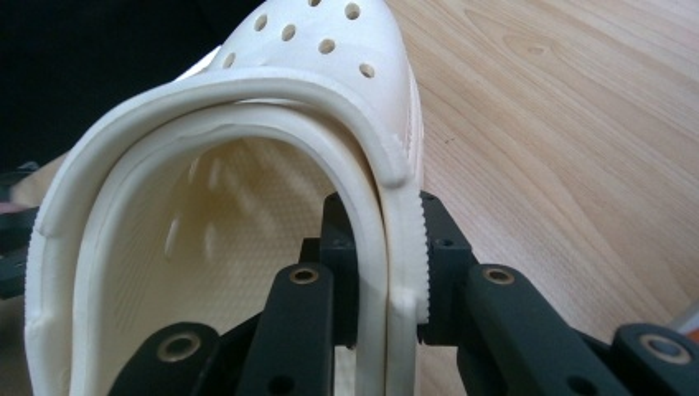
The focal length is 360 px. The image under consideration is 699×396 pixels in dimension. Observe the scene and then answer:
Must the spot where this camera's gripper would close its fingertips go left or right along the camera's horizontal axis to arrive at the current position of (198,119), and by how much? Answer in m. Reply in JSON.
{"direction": "left", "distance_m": 0.042}

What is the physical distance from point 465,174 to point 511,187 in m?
0.025

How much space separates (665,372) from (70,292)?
117mm

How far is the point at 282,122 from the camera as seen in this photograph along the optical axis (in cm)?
7.7

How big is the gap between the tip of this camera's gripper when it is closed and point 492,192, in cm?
11.0

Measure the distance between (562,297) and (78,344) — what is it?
185mm

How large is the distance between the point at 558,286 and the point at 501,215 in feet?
0.140

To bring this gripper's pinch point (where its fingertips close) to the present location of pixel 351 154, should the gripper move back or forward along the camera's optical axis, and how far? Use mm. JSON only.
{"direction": "back", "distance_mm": 35}

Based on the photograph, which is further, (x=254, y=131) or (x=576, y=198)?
(x=576, y=198)

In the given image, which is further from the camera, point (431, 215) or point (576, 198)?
point (576, 198)

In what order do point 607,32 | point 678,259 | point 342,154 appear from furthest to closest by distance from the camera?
point 607,32, point 678,259, point 342,154

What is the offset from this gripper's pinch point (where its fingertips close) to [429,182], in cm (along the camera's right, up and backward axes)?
(3.7, 1.5, -9.4)

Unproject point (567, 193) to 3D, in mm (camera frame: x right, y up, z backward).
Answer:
(116, 2, -189)

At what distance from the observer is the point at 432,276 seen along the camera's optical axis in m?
0.077

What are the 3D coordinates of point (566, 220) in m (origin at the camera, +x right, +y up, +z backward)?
(0.112, -0.012, -0.183)

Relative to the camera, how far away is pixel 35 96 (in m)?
0.773

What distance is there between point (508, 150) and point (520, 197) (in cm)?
3.0

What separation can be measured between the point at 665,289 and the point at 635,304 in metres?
0.015

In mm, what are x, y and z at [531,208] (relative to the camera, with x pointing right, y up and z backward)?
(97, -6, -189)

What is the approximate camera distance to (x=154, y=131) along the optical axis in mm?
81

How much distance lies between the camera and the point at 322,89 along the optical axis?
74mm

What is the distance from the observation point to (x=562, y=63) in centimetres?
22.8

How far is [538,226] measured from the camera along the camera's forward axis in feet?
0.603

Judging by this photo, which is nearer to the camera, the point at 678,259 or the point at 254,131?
the point at 254,131

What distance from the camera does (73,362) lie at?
0.283 feet

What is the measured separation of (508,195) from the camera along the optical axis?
194 millimetres

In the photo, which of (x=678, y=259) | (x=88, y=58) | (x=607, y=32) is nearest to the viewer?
(x=678, y=259)
